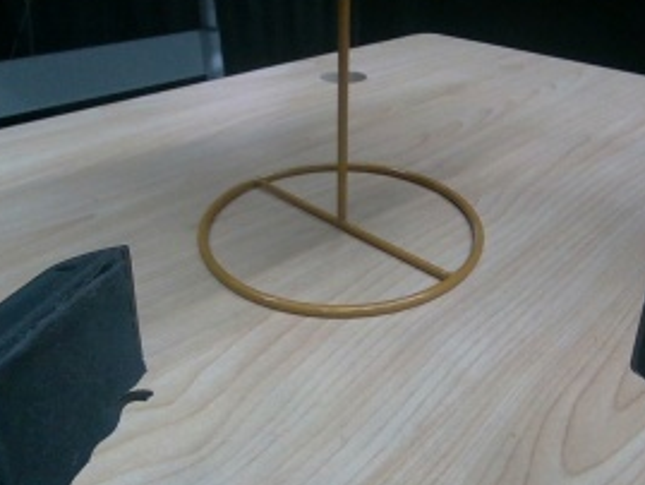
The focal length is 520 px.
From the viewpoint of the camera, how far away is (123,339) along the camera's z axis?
8.6 centimetres

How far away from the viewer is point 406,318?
0.236 meters

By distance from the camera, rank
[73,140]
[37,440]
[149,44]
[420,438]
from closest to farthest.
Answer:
[37,440] < [420,438] < [73,140] < [149,44]

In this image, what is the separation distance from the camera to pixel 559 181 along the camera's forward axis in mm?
352

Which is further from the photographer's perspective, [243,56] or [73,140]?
[243,56]

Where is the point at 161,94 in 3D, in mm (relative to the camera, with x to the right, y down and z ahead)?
(-157, -145, 518)

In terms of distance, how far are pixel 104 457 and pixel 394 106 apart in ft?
1.275

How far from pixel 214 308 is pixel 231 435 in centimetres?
7.3

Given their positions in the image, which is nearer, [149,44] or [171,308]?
[171,308]

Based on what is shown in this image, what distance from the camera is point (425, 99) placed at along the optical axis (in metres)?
0.498

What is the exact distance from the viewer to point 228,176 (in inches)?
14.32

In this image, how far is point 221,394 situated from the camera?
7.92 inches

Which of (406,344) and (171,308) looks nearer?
(406,344)

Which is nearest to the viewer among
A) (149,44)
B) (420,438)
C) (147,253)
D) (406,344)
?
(420,438)

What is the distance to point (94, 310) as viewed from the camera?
7.8cm

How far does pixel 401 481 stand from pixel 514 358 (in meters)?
0.076

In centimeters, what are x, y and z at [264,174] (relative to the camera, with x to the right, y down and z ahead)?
(-3.9, -4.6, 35.5)

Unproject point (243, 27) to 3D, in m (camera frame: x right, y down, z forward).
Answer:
(-0.355, -0.968, 2.373)

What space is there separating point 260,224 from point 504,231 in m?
0.142

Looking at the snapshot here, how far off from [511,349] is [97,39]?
2033mm

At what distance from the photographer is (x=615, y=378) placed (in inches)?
7.97

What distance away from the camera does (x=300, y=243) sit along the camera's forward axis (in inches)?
11.36

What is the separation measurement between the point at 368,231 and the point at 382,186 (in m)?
0.060
